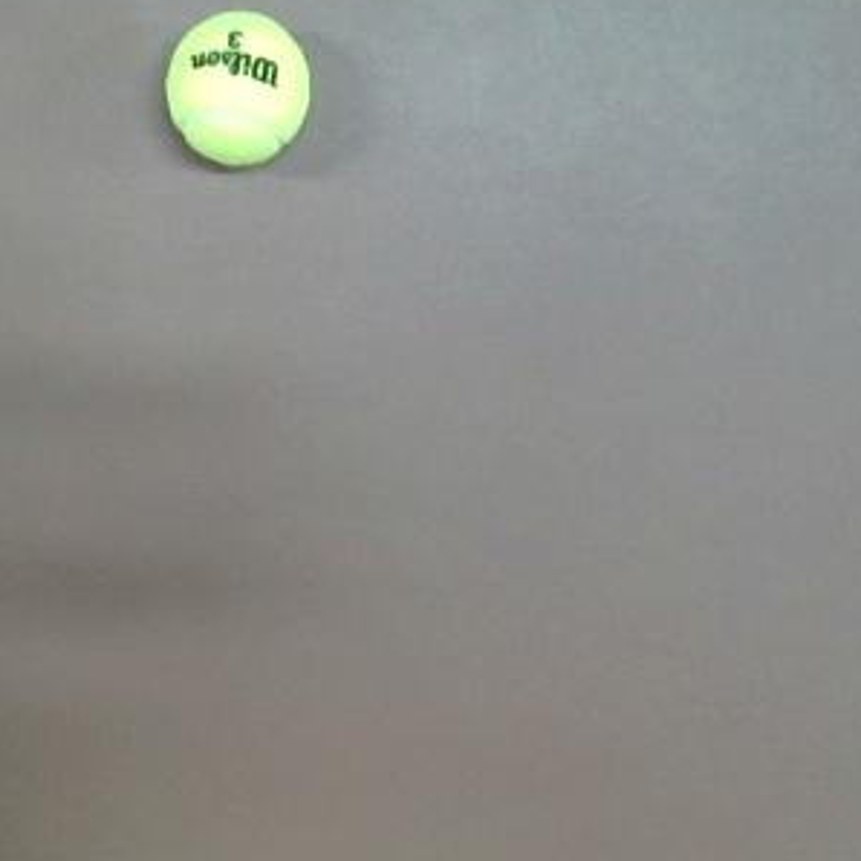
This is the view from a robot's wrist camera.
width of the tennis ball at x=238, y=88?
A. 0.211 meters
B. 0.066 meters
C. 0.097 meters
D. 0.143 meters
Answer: B
